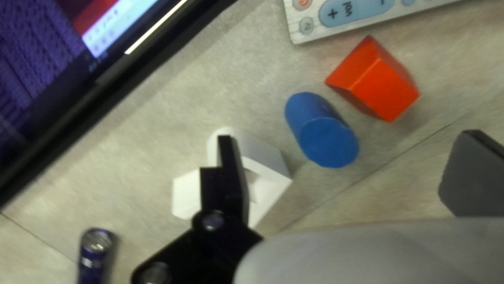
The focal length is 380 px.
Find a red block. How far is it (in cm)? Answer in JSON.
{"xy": [374, 80], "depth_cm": 22.7}
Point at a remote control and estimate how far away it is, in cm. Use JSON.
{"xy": [356, 3], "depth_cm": 21.3}
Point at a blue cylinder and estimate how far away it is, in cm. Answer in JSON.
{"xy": [329, 137], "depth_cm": 23.5}
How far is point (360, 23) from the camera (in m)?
0.219
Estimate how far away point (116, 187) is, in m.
0.292
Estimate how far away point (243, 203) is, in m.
0.117
